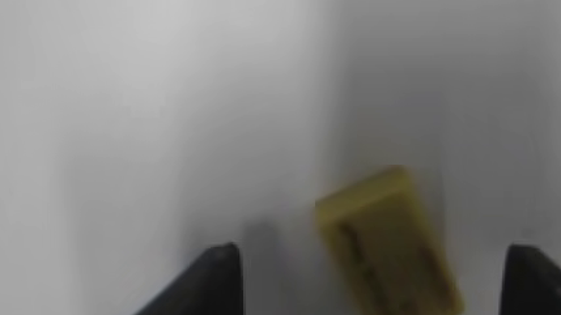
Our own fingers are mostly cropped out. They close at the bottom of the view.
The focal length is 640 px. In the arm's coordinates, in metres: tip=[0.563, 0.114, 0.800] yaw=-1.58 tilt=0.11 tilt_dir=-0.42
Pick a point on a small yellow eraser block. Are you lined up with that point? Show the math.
Small yellow eraser block: pixel (375, 229)
Going straight down, the gripper lands at: (368, 281)
Offset right in the picture ~ 0.002 m
Offset up in the picture ~ 0.012 m
Picture right, in the arm's axes = (cos(yaw), sin(yaw)) = (cos(-1.58), sin(-1.58)) = (-0.009, -1.000)
Picture up, in the arm's axes = (-sin(yaw), cos(yaw)) = (1.000, -0.009)
Move = offset right * picture right + offset up * picture up = 0.002 * (-0.009, -1.000) + 0.012 * (1.000, -0.009) = (0.012, -0.002) m
New position = tip + move = (0.563, 0.114) + (0.012, -0.002) = (0.575, 0.112) m
Distance to move = sqrt(0.012**2 + (-0.002)**2) = 0.012 m
Lined up (within 0.02 m)? 0.012 < 0.02, so yes
